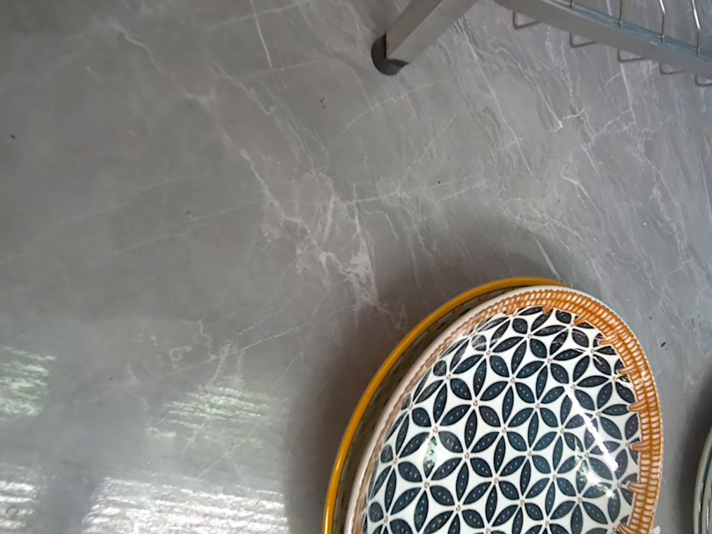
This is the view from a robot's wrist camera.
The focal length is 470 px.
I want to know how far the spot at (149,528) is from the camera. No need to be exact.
Depth: 20 cm.
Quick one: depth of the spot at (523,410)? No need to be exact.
It's about 25 cm away.
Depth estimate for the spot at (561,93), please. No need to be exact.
Around 27 cm.
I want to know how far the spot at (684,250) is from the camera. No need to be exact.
Close to 32 cm.
